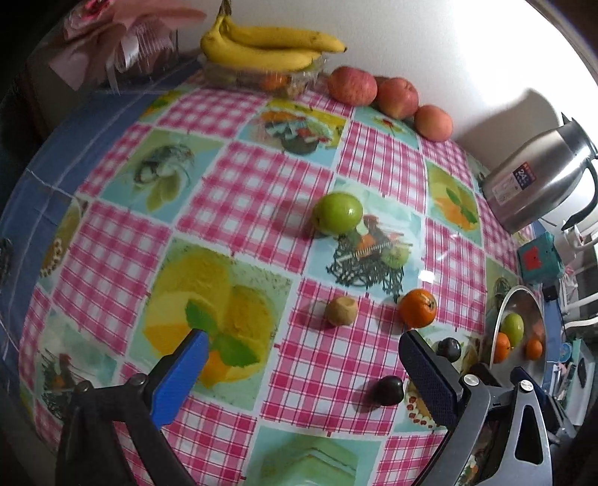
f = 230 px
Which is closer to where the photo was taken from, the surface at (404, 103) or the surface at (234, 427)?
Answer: surface at (234, 427)
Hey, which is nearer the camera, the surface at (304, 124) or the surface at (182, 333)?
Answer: surface at (182, 333)
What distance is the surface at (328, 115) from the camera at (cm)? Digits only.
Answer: 27.7
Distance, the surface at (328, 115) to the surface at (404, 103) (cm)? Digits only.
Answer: 13.8
